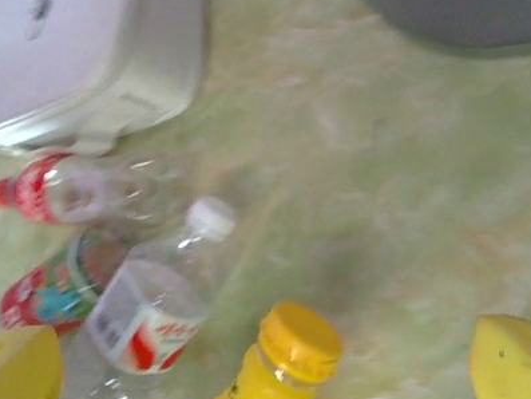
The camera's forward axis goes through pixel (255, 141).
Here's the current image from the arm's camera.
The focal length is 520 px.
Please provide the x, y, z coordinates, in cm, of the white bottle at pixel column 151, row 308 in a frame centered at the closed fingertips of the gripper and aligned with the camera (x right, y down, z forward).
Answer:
(-6.9, 7.2, 24.4)
